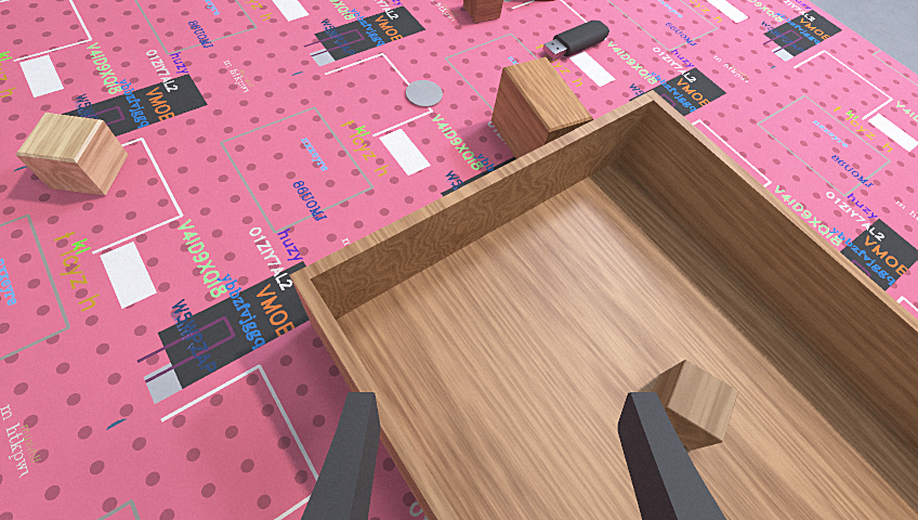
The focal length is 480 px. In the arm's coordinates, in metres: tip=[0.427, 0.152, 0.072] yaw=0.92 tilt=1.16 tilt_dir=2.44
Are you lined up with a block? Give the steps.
Block: pixel (696, 404)
Where the gripper would land, going straight down: (461, 454)
Error right in the picture: about 0.096 m
Error up in the picture: about 0.018 m
Picture right, in the arm's axes = (cos(yaw), sin(yaw)) = (cos(0.92), sin(0.92)) = (0.606, 0.796)
Picture up, in the arm's axes = (-sin(yaw), cos(yaw)) = (-0.796, 0.606)
Move = error right * picture right + error up * picture up = 0.096 * (0.606, 0.796) + 0.018 * (-0.796, 0.606) = (0.044, 0.087) m
Target = tip + move = (0.427, 0.152) + (0.044, 0.087) = (0.471, 0.239) m
Length of the move = sqrt(0.044^2 + 0.087^2) = 0.097 m
Lined up (within 0.02 m)? 0.097 >= 0.02, so no
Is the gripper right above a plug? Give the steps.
Plug: pixel (576, 39)
Where the gripper would land, going straight down: (461, 454)
Error right in the picture: about 0.081 m
Error up in the picture: about 0.272 m
Picture right, in the arm's axes = (cos(yaw), sin(yaw)) = (cos(0.92), sin(0.92)) = (0.606, 0.796)
Picture up, in the arm's axes = (-sin(yaw), cos(yaw)) = (-0.796, 0.606)
Move = error right * picture right + error up * picture up = 0.081 * (0.606, 0.796) + 0.272 * (-0.796, 0.606) = (-0.167, 0.229) m
Target = tip + move = (0.427, 0.152) + (-0.167, 0.229) = (0.260, 0.381) m
Length of the move = sqrt((-0.167)^2 + 0.229^2) = 0.283 m
Lined up (within 0.02 m)? 0.283 >= 0.02, so no
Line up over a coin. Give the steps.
Coin: pixel (423, 93)
Where the gripper would land, going straight down: (461, 454)
Error right in the picture: about -0.024 m
Error up in the picture: about 0.214 m
Picture right, in the arm's axes = (cos(yaw), sin(yaw)) = (cos(0.92), sin(0.92)) = (0.606, 0.796)
Picture up, in the arm's axes = (-sin(yaw), cos(yaw)) = (-0.796, 0.606)
Move = error right * picture right + error up * picture up = -0.024 * (0.606, 0.796) + 0.214 * (-0.796, 0.606) = (-0.185, 0.111) m
Target = tip + move = (0.427, 0.152) + (-0.185, 0.111) = (0.242, 0.263) m
Length of the move = sqrt((-0.185)^2 + 0.111^2) = 0.216 m
Lined up before the move (within 0.02 m)? 0.216 >= 0.02, so no
